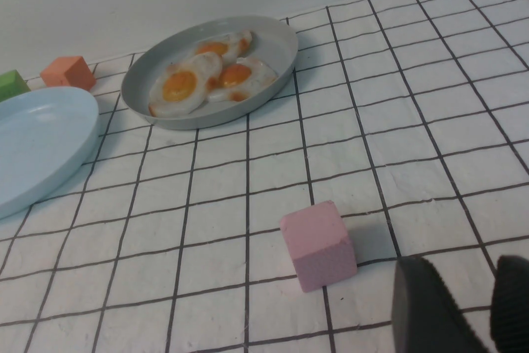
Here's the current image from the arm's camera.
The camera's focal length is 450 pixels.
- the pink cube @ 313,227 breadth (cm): 3
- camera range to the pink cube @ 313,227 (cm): 26
